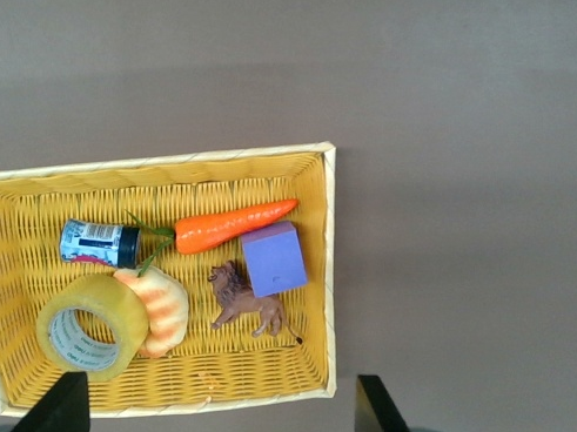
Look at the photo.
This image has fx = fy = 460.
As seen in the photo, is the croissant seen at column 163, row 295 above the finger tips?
Yes.
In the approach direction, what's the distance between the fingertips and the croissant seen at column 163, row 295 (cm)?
34.6 centimetres from the fingertips.
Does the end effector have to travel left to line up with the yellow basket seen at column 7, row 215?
yes
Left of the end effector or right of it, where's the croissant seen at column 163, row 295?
The answer is left.
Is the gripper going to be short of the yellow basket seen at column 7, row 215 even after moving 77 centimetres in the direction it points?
no
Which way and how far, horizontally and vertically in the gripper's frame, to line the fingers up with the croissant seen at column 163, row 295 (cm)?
Move the gripper 9.1 centimetres to the left and 6.5 centimetres down.
